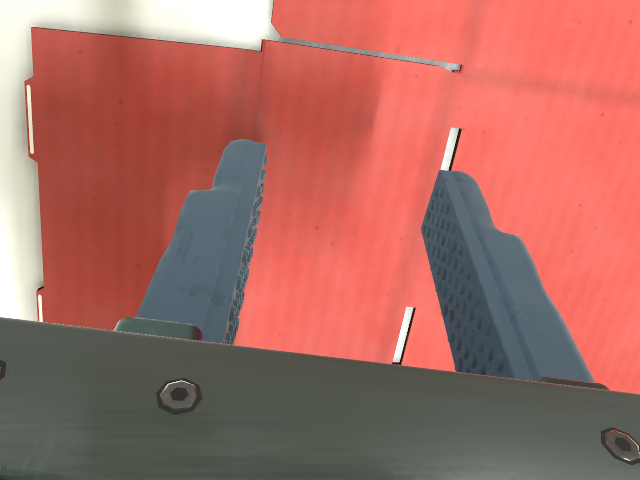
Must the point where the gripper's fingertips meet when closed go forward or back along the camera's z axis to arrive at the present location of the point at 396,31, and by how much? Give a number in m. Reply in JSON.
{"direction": "forward", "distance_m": 0.049}

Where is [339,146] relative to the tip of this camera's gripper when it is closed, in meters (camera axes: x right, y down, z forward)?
(0.000, -0.022, 0.064)

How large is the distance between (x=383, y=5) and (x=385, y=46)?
0.014 meters

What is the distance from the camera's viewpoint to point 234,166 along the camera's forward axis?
0.130 metres

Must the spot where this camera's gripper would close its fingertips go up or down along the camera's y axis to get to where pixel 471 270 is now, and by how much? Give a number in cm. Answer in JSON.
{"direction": "down", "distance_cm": 2.1}

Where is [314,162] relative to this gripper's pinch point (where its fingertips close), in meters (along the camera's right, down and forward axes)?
(-0.010, -0.016, 0.065)

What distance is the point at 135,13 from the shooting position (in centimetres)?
18.9

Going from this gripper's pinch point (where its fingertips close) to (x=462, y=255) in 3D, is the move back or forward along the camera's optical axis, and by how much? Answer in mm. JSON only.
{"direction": "back", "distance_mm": 32}

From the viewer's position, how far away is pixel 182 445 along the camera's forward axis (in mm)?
54

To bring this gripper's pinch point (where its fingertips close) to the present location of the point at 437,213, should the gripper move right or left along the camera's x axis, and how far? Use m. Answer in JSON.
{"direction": "right", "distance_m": 0.023}

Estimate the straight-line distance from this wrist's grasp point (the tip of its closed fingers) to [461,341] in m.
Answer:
0.057

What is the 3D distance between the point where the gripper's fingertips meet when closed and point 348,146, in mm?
68

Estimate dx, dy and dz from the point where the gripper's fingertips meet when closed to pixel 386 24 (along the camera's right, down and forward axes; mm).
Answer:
(17, -64, 48)

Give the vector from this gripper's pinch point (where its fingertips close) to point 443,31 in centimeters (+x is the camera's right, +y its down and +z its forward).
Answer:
(3.8, -6.3, 5.2)

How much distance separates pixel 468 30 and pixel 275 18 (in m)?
0.072

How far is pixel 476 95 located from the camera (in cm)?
21.6

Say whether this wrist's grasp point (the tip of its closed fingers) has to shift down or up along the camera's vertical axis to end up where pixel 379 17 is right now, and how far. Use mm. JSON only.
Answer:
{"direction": "up", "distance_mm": 66}

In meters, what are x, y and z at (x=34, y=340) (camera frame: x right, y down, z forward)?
(-0.032, 0.011, 0.062)

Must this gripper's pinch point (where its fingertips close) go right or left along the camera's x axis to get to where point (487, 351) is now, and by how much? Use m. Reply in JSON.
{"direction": "right", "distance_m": 0.022}

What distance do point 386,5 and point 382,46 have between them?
0.046ft
